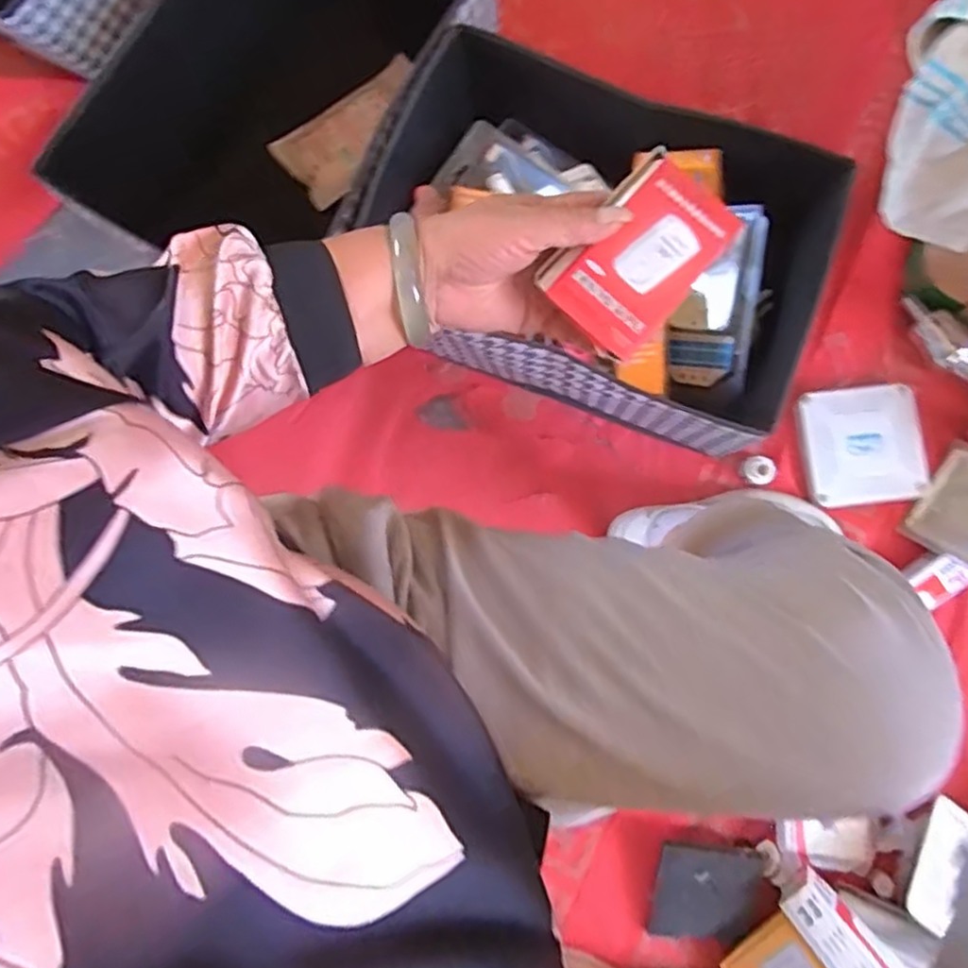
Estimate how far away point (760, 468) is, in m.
0.769
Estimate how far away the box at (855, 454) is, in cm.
78.5
